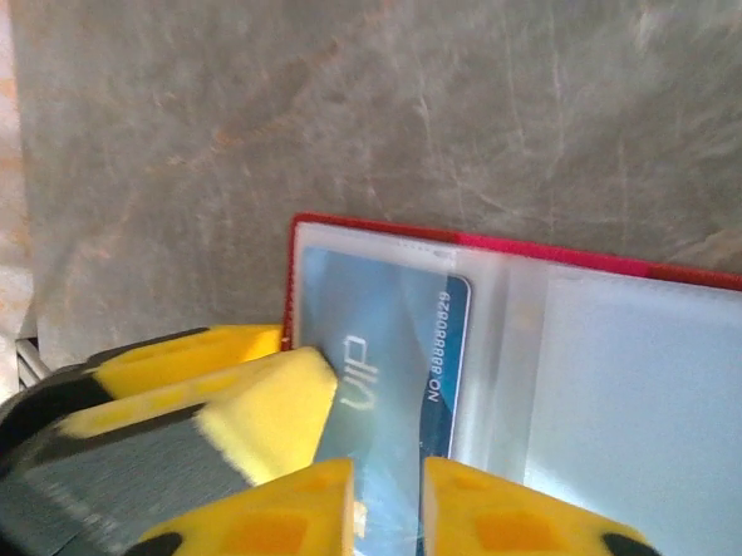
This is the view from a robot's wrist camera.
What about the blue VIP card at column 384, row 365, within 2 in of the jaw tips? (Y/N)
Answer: Y.
